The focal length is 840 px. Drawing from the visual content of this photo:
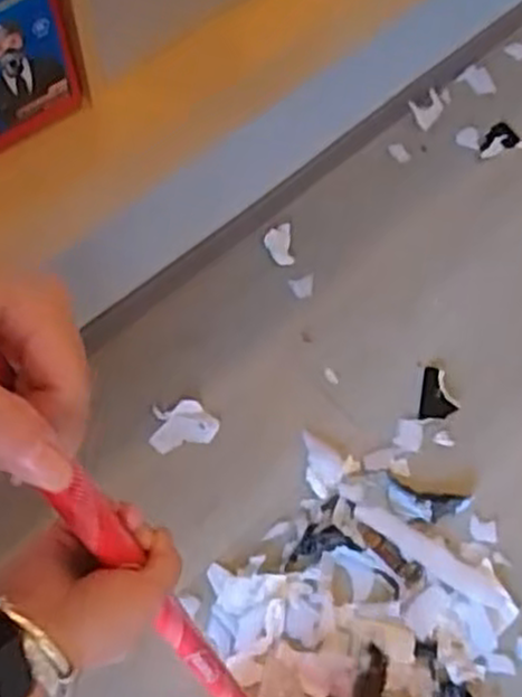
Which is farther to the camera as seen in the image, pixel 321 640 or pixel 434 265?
pixel 434 265

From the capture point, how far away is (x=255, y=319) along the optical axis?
1506mm

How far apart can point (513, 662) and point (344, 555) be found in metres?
0.281

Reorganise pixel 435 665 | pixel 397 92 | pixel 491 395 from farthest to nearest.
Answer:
pixel 397 92 > pixel 491 395 > pixel 435 665

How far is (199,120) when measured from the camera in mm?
816

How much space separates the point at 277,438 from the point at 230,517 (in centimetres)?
15.0

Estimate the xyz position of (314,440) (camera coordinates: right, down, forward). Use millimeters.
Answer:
(86, 146, 1386)

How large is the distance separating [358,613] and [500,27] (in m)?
1.154

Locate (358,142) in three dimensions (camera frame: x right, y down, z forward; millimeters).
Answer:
(188, -398, 1608)

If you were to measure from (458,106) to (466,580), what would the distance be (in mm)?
901

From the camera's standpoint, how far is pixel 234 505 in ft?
4.501

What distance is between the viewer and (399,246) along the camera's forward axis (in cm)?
156.5

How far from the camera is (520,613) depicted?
1.313 m

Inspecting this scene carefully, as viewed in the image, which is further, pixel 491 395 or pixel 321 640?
pixel 491 395

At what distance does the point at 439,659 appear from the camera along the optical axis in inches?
50.05

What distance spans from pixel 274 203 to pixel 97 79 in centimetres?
79.3

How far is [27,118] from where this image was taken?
74.4cm

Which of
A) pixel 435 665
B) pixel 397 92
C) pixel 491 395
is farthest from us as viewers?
pixel 397 92

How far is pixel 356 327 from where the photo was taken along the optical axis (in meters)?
1.504

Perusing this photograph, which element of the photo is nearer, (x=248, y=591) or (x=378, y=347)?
(x=248, y=591)

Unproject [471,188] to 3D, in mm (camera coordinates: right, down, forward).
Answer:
(405, -309, 1622)

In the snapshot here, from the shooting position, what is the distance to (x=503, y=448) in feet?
4.652
